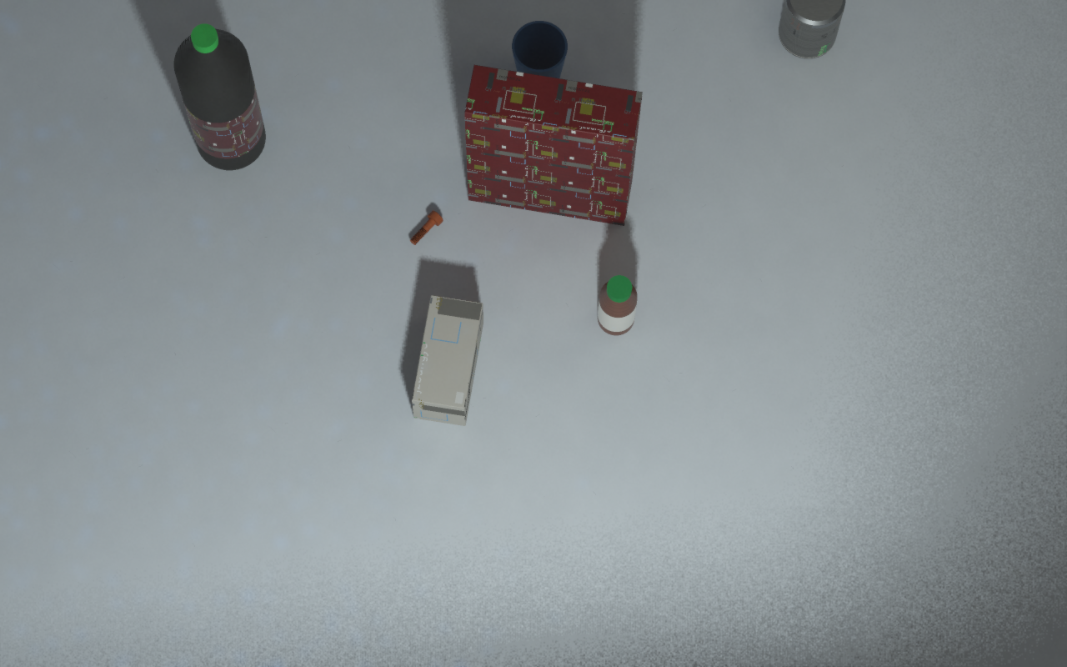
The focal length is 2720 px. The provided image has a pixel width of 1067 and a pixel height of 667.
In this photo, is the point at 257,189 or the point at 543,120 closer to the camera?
the point at 543,120

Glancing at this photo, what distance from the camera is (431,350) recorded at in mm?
3241

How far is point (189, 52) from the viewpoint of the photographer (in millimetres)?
3142

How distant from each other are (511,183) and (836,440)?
503 mm

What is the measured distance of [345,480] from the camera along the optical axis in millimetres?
3271

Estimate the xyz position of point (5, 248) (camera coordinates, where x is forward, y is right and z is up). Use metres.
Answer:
(3.359, -0.653, 0.106)

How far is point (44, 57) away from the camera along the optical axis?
135.38 inches

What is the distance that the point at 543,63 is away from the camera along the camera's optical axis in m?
3.429

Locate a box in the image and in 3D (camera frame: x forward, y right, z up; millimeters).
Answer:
(551, 144), at (3160, 21, 220)

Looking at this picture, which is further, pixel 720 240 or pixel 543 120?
pixel 720 240

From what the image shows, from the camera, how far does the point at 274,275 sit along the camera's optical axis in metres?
3.351

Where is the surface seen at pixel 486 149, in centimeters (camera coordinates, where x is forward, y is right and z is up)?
(321.0, -5.6, 21.7)

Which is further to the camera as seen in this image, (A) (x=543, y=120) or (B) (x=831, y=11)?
(B) (x=831, y=11)

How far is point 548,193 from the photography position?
3310mm

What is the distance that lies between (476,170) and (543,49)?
0.696ft

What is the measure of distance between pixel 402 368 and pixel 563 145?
1.191ft

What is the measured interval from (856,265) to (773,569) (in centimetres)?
40.1

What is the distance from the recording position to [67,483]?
10.720ft
